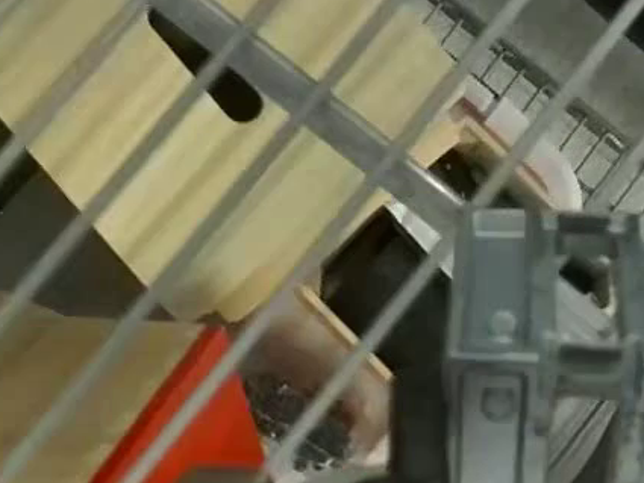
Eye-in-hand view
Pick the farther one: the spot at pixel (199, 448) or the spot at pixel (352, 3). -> The spot at pixel (352, 3)
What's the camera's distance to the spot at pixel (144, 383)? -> About 0.379 metres
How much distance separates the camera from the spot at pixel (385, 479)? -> About 0.127 metres
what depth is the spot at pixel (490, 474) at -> About 0.175 metres
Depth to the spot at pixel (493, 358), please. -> About 0.166 metres
